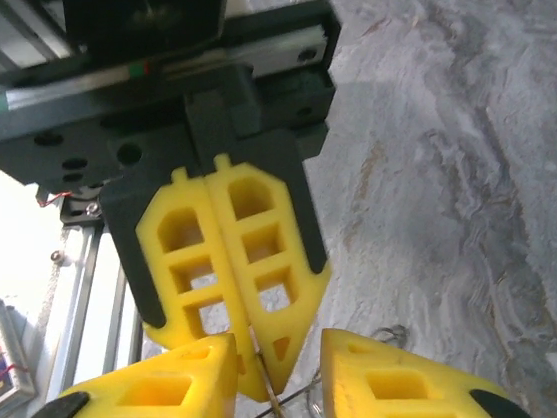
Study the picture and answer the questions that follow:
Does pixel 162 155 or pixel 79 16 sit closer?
pixel 79 16

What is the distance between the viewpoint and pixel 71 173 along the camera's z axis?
11.2 centimetres

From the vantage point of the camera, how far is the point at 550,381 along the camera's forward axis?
259 mm

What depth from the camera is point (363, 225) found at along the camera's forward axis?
0.334 m

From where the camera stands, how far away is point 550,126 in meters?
0.378

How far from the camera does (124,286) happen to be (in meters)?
0.322

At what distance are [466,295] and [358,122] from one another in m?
0.196

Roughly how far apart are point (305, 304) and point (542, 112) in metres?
0.403

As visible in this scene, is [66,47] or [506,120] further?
[506,120]

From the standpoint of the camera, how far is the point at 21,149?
3.76 inches

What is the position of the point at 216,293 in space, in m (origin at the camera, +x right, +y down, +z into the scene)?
(-0.016, 0.021, 0.099)

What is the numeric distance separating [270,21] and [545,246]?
12.11 inches

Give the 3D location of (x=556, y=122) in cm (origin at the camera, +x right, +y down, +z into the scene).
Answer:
(27.2, -8.5, 37.9)

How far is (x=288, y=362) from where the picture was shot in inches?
4.07

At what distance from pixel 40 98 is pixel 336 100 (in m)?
0.358

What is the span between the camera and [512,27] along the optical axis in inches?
18.31

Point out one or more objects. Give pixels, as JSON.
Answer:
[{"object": "thin ring wire", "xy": [272, 395]}]

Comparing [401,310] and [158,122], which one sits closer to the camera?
[158,122]
